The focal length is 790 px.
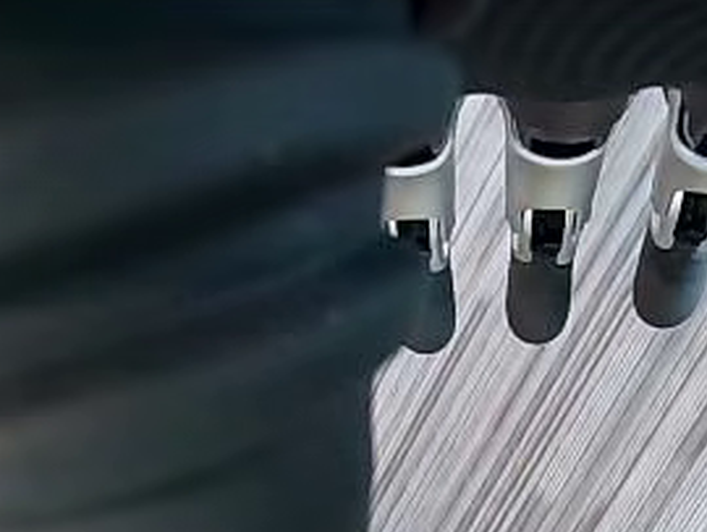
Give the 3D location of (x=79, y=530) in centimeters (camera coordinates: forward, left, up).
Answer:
(6.2, 2.1, -2.0)

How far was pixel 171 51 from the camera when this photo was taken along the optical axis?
2.14 inches

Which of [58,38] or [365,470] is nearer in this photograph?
[58,38]

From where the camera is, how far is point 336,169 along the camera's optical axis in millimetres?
63

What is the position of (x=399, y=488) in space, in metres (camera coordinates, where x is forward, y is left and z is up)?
(0.646, -0.036, -0.185)

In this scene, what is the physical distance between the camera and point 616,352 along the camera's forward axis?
22.31 inches

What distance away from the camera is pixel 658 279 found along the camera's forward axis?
6.40 inches

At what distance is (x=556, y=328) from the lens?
180mm

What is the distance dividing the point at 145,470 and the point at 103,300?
13mm

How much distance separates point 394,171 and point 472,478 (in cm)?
51.4

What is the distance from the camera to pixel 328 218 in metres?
0.06

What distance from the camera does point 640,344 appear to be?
55.8cm

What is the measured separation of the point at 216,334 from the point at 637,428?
1.782ft

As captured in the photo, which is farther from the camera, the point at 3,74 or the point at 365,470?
the point at 365,470

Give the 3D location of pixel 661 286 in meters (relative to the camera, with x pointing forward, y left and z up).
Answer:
(0.164, -0.065, -0.004)

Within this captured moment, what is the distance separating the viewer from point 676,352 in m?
0.54

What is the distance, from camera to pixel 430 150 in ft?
0.43

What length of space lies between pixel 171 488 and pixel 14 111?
0.092ft

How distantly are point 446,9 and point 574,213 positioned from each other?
0.10 meters
